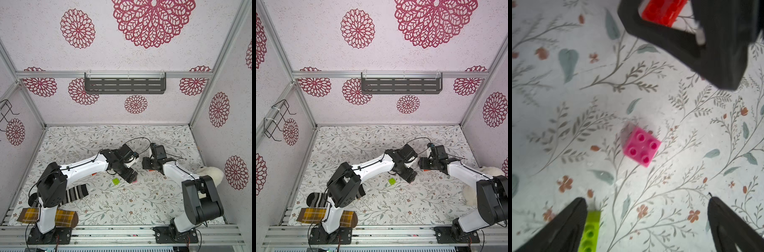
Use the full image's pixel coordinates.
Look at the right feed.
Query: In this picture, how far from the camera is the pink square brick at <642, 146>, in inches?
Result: 6.0
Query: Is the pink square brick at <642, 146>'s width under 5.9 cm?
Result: yes
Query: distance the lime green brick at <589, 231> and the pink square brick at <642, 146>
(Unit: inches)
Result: 3.7
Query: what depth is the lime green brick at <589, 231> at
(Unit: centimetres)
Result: 14.1
